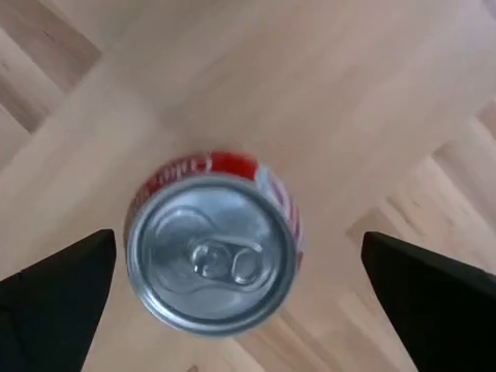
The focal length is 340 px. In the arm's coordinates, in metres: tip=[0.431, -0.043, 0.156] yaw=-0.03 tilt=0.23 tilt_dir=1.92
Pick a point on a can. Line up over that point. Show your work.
Can: pixel (213, 221)
Where the gripper would land: (247, 244)
Offset right in the picture ~ -0.010 m
Offset up in the picture ~ 0.009 m
Picture right, in the arm's axes = (cos(yaw), sin(yaw)) = (cos(-0.03), sin(-0.03)) = (1.000, -0.030)
Picture up, in the arm's axes = (-sin(yaw), cos(yaw)) = (0.030, 1.000)
Move = offset right * picture right + offset up * picture up = -0.010 * (1.000, -0.030) + 0.009 * (0.030, 1.000) = (-0.010, 0.009) m
Goal = tip + move = (0.431, -0.043) + (-0.010, 0.009) = (0.421, -0.034) m
Distance to move = sqrt((-0.010)**2 + 0.009**2) = 0.013 m
Lined up before the move (within 0.02 m)? 0.013 < 0.02, so yes
